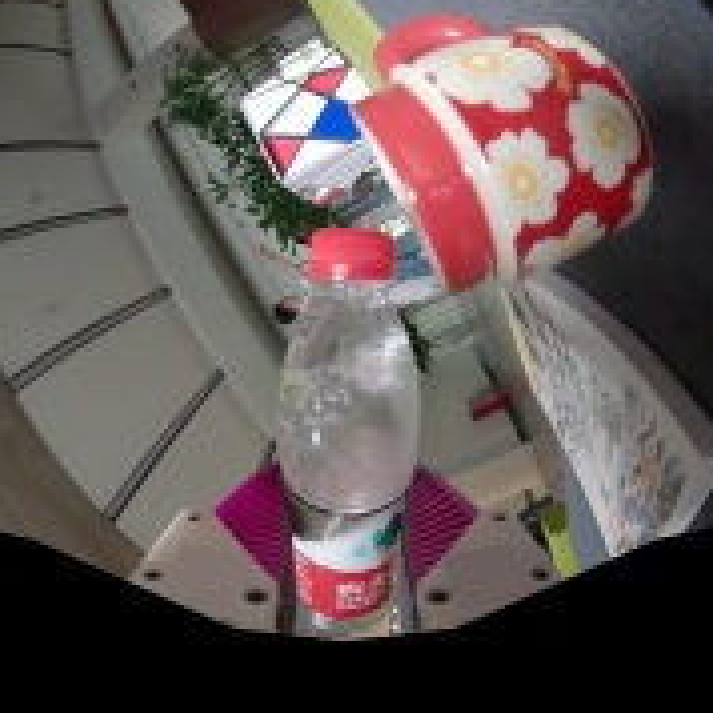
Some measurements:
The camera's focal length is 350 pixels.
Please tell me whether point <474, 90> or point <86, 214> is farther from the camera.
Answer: point <86, 214>
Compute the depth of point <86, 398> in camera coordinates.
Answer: roughly 219.8 centimetres
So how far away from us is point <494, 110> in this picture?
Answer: roughly 6.6 centimetres
